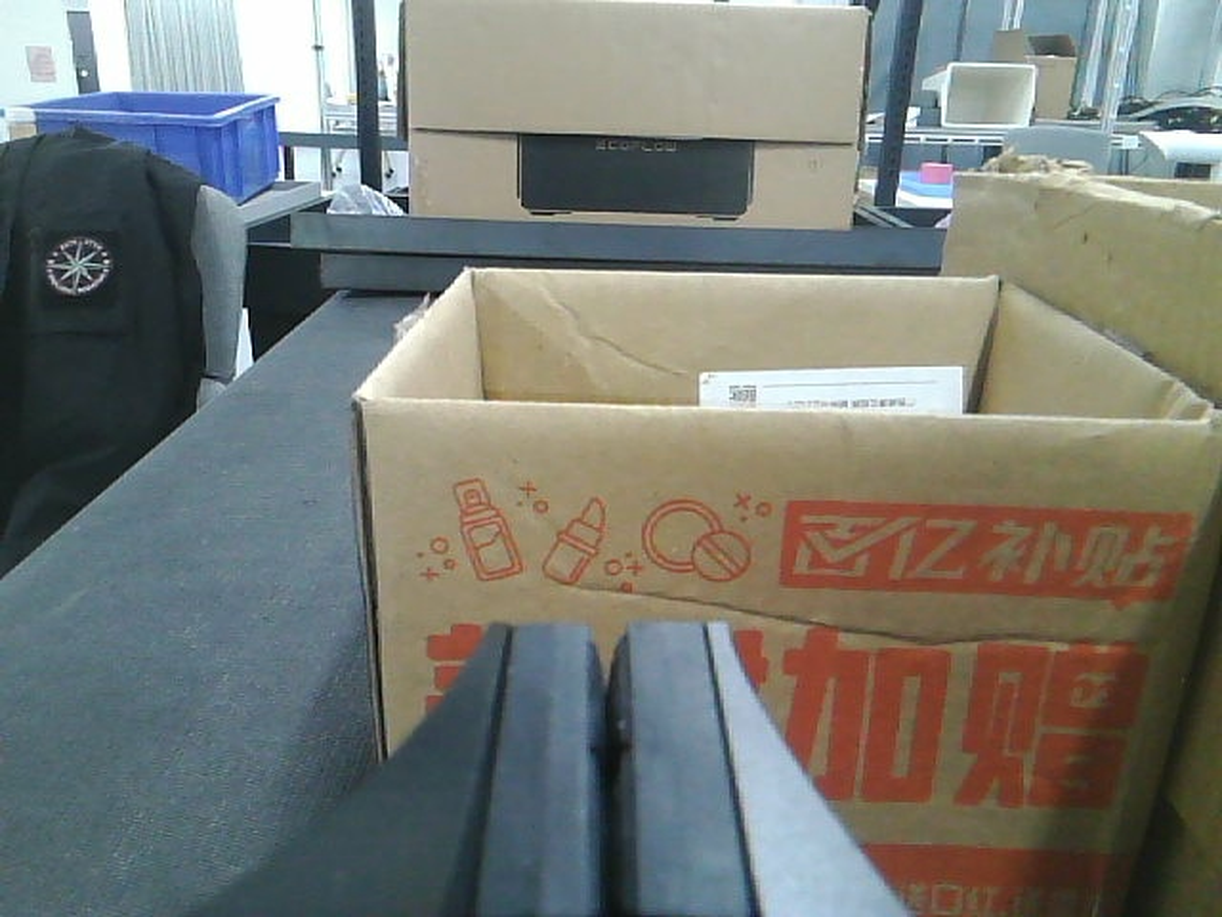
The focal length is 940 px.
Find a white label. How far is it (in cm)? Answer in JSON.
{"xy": [831, 392], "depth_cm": 35.3}
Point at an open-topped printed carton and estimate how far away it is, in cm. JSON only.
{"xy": [802, 575], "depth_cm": 23.3}
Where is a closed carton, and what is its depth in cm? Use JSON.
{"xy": [631, 106], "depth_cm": 97.7}
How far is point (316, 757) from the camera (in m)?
0.354
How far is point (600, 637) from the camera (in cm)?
24.7
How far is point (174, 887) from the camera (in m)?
0.297
